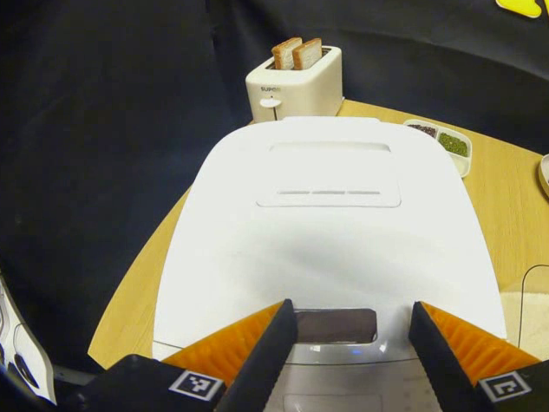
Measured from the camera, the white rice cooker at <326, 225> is 0.182 m away.
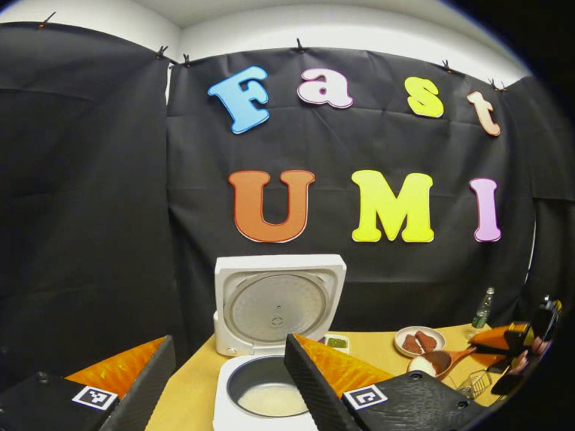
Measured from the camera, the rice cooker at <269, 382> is 0.387 m away.
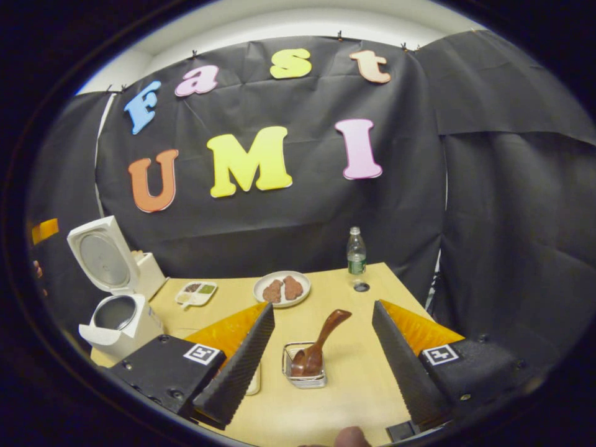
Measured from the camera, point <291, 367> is 0.285 m away.
